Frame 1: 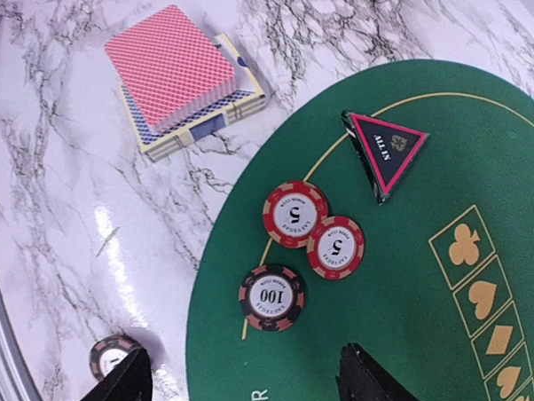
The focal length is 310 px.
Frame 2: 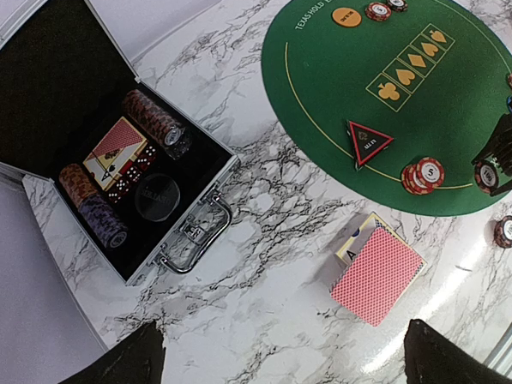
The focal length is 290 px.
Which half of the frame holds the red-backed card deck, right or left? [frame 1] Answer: left
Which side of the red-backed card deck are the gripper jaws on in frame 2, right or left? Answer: left
